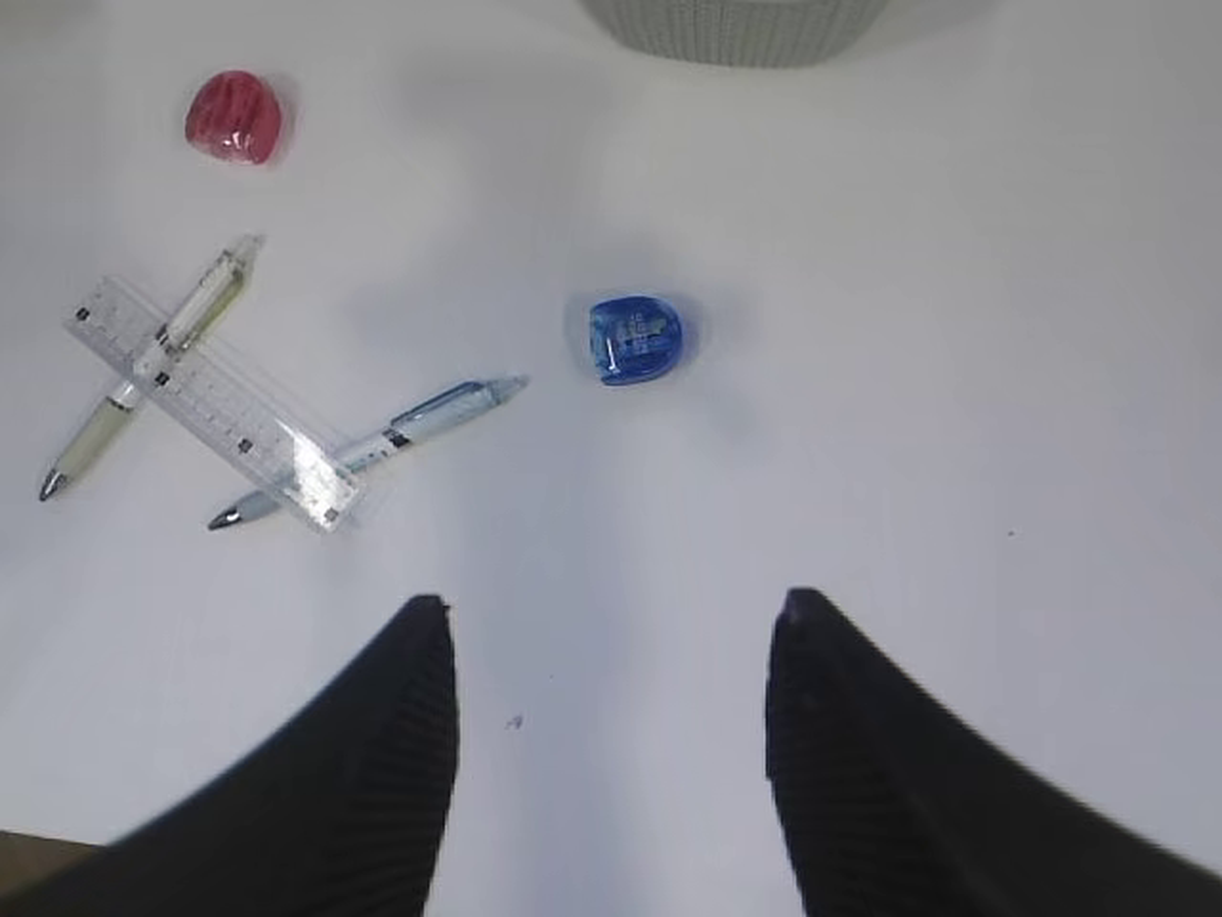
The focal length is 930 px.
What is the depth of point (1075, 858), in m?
0.07
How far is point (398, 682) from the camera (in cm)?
9.3
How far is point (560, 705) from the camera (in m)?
0.40
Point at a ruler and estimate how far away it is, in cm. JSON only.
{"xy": [212, 402], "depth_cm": 42.8}
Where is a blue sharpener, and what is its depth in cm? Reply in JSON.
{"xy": [634, 339], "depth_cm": 40.3}
